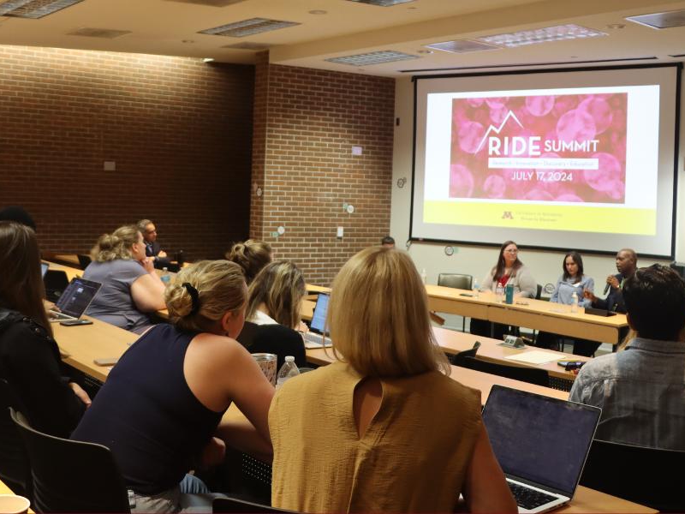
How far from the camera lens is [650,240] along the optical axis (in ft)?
30.7

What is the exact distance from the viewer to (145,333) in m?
2.60

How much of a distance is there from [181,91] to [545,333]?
617cm

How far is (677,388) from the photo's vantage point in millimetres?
2712

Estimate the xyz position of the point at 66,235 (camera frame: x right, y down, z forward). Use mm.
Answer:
(-3586, -284, 10966)

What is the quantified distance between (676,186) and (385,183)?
3729 millimetres

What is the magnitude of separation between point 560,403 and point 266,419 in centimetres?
80

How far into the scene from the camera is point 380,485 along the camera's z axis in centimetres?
178

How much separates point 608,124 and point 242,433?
7.81 m

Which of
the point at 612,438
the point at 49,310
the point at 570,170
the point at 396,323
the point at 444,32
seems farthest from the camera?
the point at 570,170

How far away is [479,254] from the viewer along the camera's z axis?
10.7 meters

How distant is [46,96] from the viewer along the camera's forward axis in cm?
1062

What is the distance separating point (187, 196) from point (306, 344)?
7.54m

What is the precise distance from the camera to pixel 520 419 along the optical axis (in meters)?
2.31

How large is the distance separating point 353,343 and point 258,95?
8929 millimetres

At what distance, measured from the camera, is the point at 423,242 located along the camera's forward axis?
36.8ft

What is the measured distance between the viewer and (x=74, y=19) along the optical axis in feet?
26.7

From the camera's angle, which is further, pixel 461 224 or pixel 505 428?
pixel 461 224

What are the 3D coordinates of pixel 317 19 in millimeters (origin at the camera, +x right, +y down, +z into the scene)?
(-238, -2222, 8032)

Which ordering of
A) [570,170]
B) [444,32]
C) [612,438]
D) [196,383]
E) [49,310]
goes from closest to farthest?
[196,383] < [612,438] < [49,310] < [444,32] < [570,170]

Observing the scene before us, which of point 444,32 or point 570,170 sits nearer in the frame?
point 444,32

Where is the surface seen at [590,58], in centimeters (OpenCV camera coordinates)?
(260, -209, 921)

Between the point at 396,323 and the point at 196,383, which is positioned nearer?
the point at 396,323
